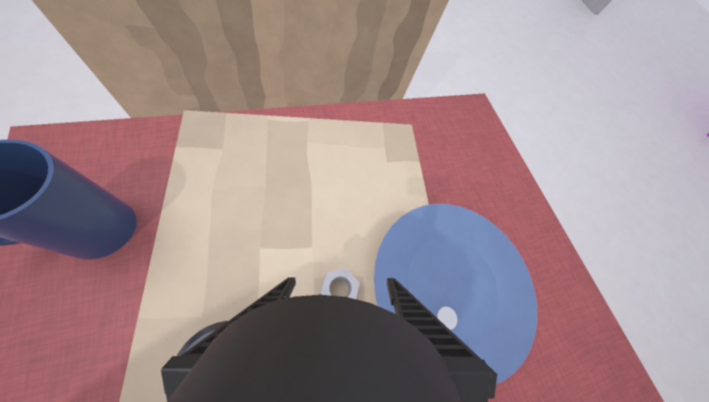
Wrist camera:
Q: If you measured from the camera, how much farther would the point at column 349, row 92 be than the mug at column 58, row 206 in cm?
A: 52.6 centimeters
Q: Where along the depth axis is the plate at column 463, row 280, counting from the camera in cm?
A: 33.1 centimeters
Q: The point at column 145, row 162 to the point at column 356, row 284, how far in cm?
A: 29.5 centimeters
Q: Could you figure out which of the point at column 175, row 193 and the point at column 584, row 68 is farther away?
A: The point at column 584, row 68
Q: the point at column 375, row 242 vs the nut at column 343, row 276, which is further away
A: The point at column 375, row 242
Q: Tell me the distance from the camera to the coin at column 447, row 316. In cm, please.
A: 30.6 centimeters
